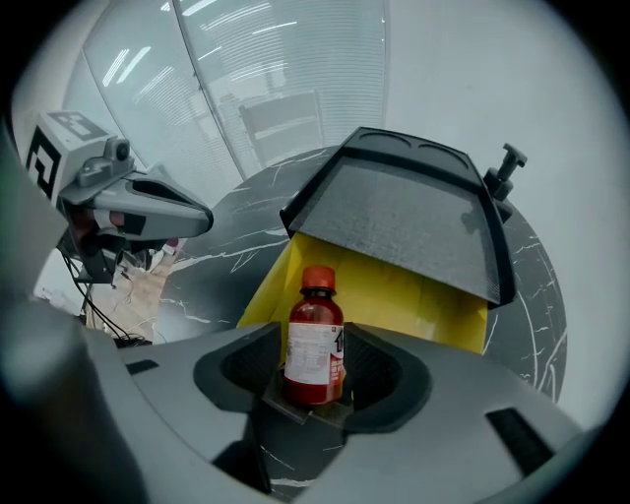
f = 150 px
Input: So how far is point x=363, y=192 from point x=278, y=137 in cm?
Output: 61.0 cm
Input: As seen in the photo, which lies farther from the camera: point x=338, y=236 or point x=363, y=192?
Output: point x=363, y=192
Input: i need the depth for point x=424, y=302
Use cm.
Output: 13.1 cm
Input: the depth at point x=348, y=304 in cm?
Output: 14.4 cm
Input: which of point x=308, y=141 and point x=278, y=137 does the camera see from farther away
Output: point x=308, y=141
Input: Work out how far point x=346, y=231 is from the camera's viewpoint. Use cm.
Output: 12.4 cm
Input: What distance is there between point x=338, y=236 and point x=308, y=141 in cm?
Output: 73.5 cm
